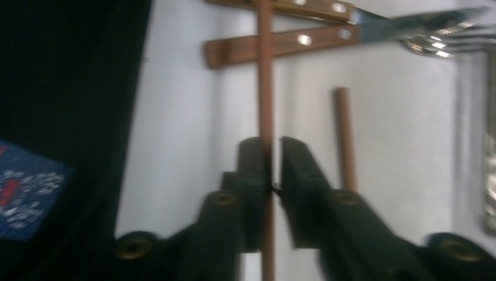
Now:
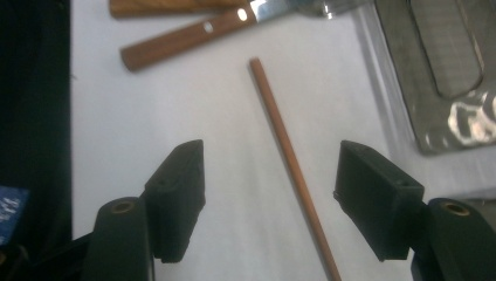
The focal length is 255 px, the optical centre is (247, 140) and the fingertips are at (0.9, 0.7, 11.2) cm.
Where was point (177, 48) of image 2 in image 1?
[267, 55]
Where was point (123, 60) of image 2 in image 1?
[205, 53]
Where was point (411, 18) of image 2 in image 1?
out of view
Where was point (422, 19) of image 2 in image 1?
out of view
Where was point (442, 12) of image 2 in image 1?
out of view
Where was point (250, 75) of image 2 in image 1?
[332, 103]
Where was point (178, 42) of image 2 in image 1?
[270, 49]
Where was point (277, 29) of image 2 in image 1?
[373, 56]
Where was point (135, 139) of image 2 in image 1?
[198, 145]
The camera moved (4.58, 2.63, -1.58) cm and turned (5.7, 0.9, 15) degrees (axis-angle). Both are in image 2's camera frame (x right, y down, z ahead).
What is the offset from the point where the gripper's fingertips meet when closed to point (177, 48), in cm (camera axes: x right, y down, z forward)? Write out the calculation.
Same point in image 1: (267, 55)
Lens distortion: small
Corrected for the turn = (267, 55) rotated by (-5.7, -0.9, -15) degrees = (244, 80)
Disparity in x = 244 − 177 = 67 px
Pixels from centre = 244 − 247 = -3 px
Depth = (focal length × move right − pixels from centre × move ahead) ÷ disparity = (255 × 4.58 − (-3) × (-1.58)) ÷ 67 = (1167.9 − 4.74) ÷ 67 = 1163.16 ÷ 67 = 17.4 cm
Right of the camera = (x − centre x) × depth ÷ focal length = (177 − 247) × 17.4 ÷ 255 = -4.8 cm
Down from the camera = (y − centre y) × depth ÷ focal length = (48 − 140) × 17.4 ÷ 255 = -6.3 cm
From the fingertips = (right, down, depth) − fingertips = (-4.8, -6.3, 17.4) − (0.9, 0.7, 11.2) = (-5.7, -7.0, 6.2) cm
Between the fingers? no
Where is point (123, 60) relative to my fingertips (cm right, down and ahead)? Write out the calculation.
Same point in image 1: (205, 53)
Lens distortion: small
Corrected for the turn = (205, 53) rotated by (-5.7, -0.9, -15) degrees = (185, 94)
Disparity in x = 185 − 123 = 62 px
Pixels from centre = 185 − 247 = -62 px
Depth = (focal length × move right − pixels from centre × move ahead) ÷ disparity = (255 × 4.58 − (-62) × (-1.58)) ÷ 62 = (1167.9 − 97.96) ÷ 62 = 1069.94 ÷ 62 = 17.3 cm
Right of the camera = (x − centre x) × depth ÷ focal length = (123 − 247) × 17.3 ÷ 255 = -8.4 cm
Down from the camera = (y − centre y) × depth ÷ focal length = (60 − 140) × 17.3 ÷ 255 = -5.4 cm
From the fingertips = (right, down, depth) − fingertips = (-8.4, -5.4, 17.3) − (0.9, 0.7, 11.2) = (-9.3, -6.1, 6.1) cm
Between the fingers? no
